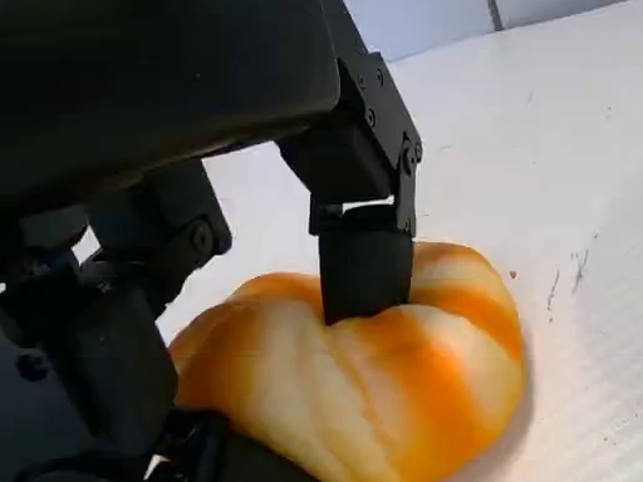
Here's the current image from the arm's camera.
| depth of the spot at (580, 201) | 188 mm |
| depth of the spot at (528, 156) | 233 mm |
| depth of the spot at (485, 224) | 203 mm |
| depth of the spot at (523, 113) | 273 mm |
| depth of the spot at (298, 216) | 293 mm |
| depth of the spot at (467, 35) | 445 mm |
